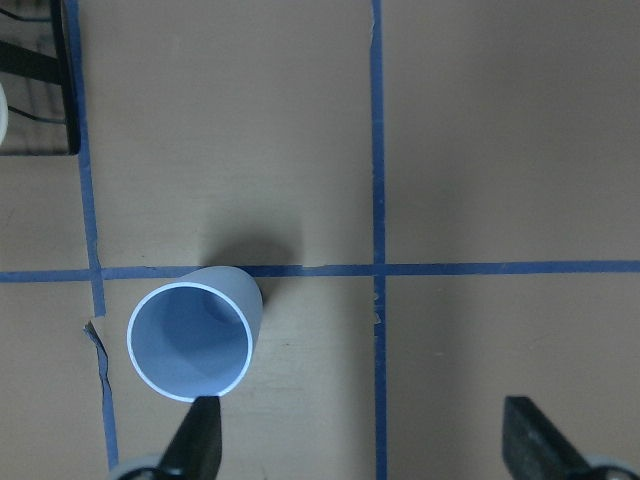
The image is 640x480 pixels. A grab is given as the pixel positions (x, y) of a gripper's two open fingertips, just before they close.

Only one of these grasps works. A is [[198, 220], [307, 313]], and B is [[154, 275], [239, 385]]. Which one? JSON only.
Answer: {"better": "B", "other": "slips"}

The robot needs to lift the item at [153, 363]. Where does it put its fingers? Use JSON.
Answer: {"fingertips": [[147, 282], [258, 371]]}

